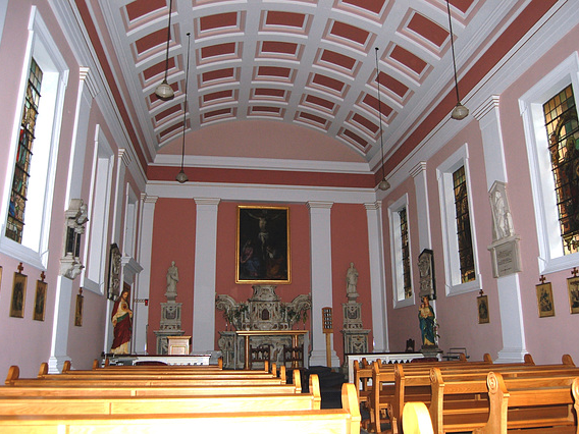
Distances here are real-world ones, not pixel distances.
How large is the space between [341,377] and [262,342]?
2333 mm

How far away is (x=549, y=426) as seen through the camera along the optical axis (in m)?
4.10

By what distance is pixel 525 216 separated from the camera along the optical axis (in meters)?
7.92

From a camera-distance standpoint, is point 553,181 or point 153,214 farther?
point 153,214

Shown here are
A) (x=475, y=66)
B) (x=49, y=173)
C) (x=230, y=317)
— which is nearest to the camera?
(x=49, y=173)

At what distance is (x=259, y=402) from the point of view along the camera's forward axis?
2631 mm

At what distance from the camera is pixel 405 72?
37.0 ft

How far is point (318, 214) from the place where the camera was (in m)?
15.1

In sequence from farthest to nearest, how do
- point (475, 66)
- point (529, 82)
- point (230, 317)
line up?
point (230, 317) → point (475, 66) → point (529, 82)

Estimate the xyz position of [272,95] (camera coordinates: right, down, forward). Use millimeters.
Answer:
(-479, -3482, 14286)

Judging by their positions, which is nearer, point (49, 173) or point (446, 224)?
point (49, 173)

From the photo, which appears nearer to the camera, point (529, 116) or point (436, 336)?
point (529, 116)

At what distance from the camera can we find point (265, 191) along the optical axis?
15041mm

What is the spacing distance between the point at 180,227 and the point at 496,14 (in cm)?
978

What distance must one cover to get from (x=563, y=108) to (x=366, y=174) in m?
8.38

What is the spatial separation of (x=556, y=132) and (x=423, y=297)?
4.26 metres

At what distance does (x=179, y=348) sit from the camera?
1166 cm

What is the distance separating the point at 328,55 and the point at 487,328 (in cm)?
718

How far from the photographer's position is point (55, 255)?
7.03 metres

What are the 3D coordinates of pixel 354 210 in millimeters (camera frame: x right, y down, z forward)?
(2005, -205, 15415)

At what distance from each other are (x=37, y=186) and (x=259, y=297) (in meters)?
8.35

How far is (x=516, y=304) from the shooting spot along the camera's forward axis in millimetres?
8012

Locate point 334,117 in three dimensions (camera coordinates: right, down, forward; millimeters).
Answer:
(1333, -2916, 14624)
